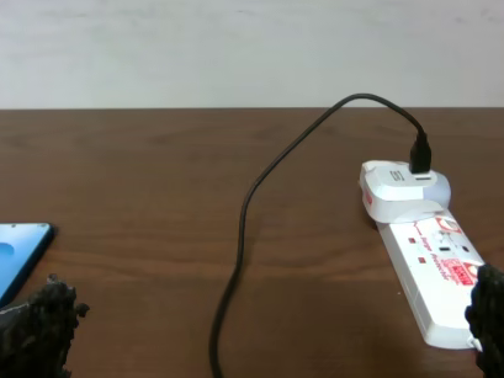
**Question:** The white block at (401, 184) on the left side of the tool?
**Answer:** nope

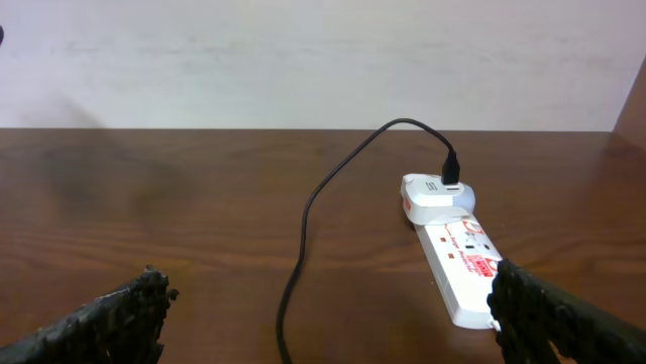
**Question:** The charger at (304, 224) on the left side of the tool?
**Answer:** yep

